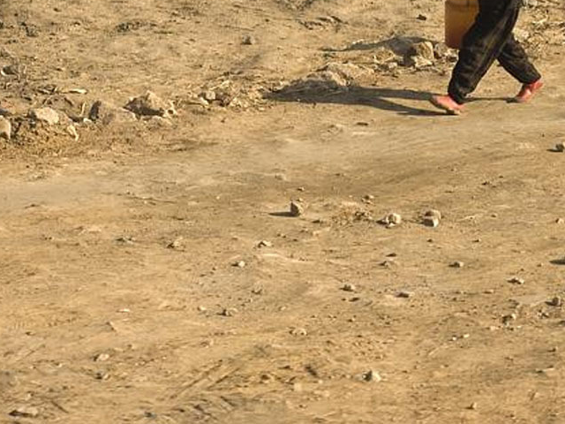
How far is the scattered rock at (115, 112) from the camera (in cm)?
1993.7
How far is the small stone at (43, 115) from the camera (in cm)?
1967.2
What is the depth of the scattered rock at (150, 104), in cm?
2015.6
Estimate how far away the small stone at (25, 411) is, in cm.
1314.8
